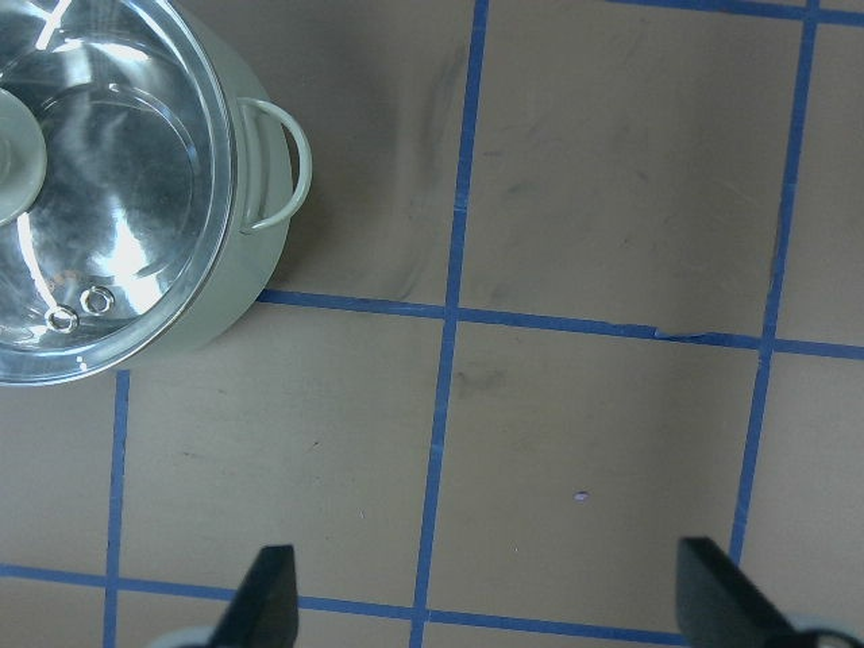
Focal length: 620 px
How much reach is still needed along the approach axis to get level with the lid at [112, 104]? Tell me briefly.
Roughly 25.7cm.

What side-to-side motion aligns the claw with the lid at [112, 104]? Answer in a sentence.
I'd say 22.0cm to the left.

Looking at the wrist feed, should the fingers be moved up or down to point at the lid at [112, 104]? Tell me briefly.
Up from the camera's view.

